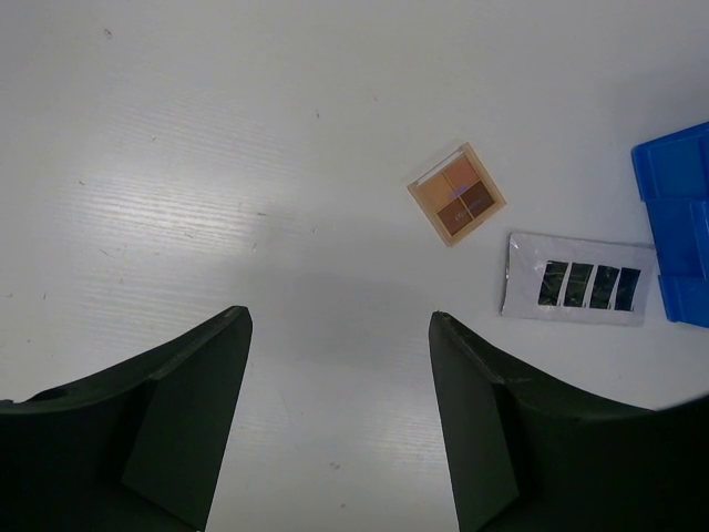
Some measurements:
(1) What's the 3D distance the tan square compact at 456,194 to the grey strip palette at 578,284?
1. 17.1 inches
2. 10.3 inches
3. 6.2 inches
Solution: 3. 6.2 inches
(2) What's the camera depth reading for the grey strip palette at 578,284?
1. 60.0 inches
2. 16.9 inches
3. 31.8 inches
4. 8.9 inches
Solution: 2. 16.9 inches
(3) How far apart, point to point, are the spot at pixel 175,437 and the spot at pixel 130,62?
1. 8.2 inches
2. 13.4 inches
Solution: 2. 13.4 inches
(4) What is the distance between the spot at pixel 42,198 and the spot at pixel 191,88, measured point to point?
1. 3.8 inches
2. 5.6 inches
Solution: 2. 5.6 inches
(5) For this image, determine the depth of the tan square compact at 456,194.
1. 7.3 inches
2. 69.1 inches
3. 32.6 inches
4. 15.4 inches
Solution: 4. 15.4 inches
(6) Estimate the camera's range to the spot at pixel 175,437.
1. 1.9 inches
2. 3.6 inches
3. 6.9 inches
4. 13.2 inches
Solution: 2. 3.6 inches
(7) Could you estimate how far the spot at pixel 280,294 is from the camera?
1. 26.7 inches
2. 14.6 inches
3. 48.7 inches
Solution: 2. 14.6 inches
